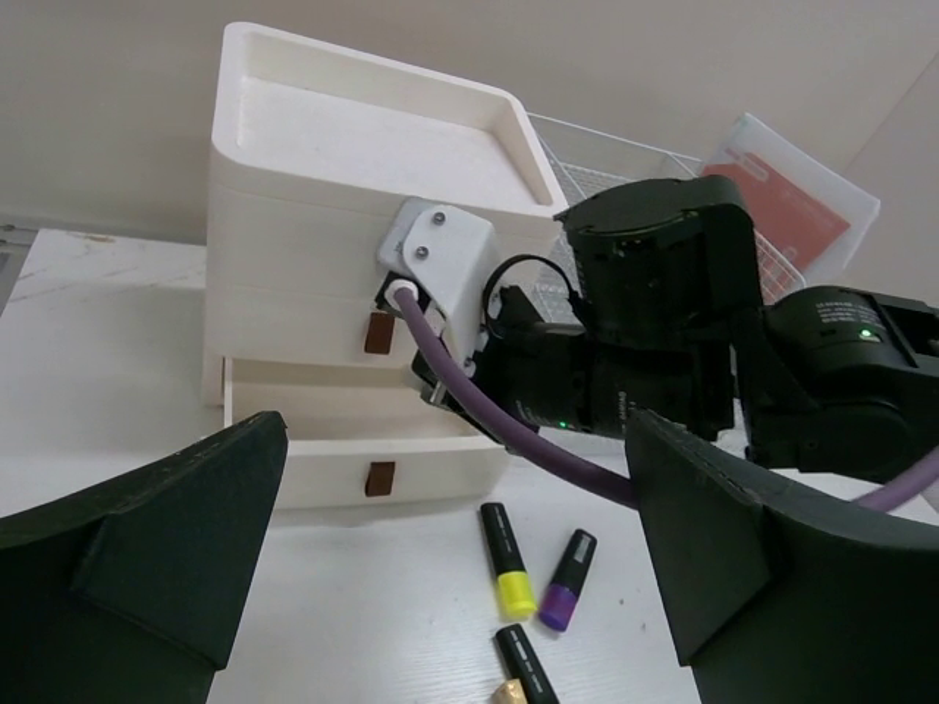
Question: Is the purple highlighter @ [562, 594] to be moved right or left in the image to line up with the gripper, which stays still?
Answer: left

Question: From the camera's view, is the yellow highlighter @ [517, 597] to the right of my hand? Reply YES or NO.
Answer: YES

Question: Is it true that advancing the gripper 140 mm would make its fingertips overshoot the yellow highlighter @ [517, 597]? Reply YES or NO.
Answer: YES

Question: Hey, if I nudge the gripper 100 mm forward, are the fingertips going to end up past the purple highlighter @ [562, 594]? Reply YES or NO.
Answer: YES

